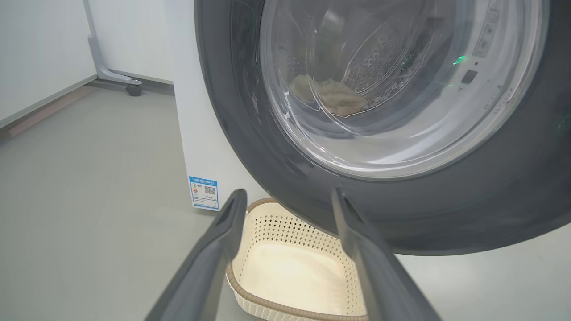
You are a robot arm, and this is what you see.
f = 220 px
The blue label sticker is approximately 5.5 cm in width.
A straight line from the blue label sticker at (203, 186) to the caster wheel at (134, 88) would be 61.2 cm long.
